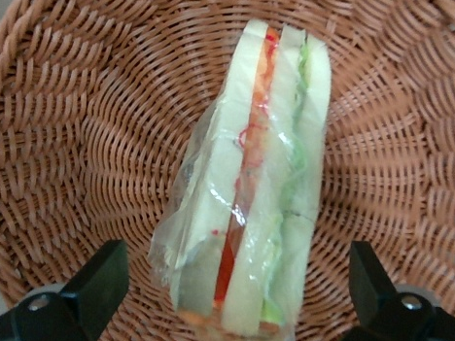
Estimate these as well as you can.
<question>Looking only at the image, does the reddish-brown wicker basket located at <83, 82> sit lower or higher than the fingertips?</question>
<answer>The reddish-brown wicker basket located at <83, 82> is higher in the image.</answer>
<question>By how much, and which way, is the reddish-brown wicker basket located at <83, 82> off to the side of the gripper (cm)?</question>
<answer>For the reddish-brown wicker basket located at <83, 82>: 10.1 centimetres to the left.</answer>
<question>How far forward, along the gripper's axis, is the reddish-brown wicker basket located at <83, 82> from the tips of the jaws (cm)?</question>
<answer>Around 7.7 centimetres forward.</answer>
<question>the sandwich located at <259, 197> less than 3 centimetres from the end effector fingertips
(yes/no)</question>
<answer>no</answer>
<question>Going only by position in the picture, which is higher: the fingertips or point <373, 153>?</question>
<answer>In the picture, point <373, 153> appears higher than the fingertips.</answer>
